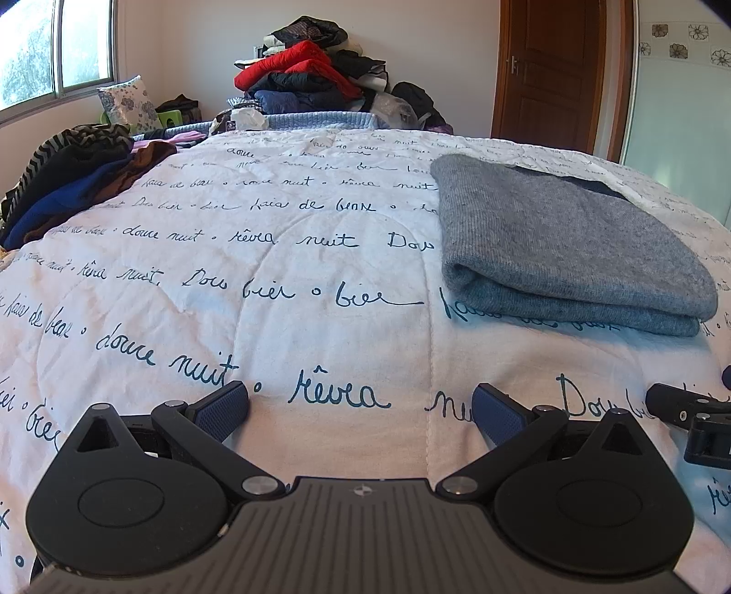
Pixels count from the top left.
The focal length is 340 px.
If I'm looking through this camera, how far away is the red jacket near (310, 51) (mm)? Reply in plain English.
Answer:
It's roughly 1438 millimetres from the lens.
Say the depth of the white bedspread near (274, 274). Use mm. Reply in plain English.
Answer:
The depth is 218 millimetres.
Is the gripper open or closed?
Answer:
It is open.
Is it the case that pixel (638, 311) lies farther from the camera than pixel (580, 205)? Return a boolean.
Answer:
false
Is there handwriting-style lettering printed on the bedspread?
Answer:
Yes, it has lines of cursive writing printed across it.
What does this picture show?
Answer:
A black gripper is in front of a bed with a white, script-printed cover, with a folded grey garment on it, piles of clothes around it, and a window and a brown door in the background.
